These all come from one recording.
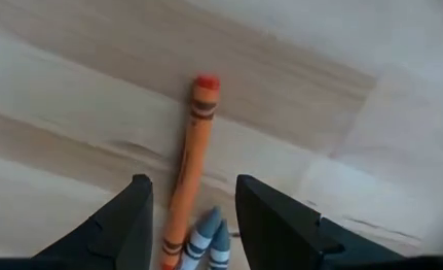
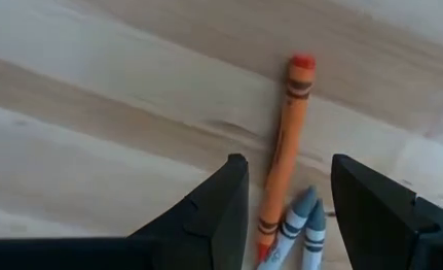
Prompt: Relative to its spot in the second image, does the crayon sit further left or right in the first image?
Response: left

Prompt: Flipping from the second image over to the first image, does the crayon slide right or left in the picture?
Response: left

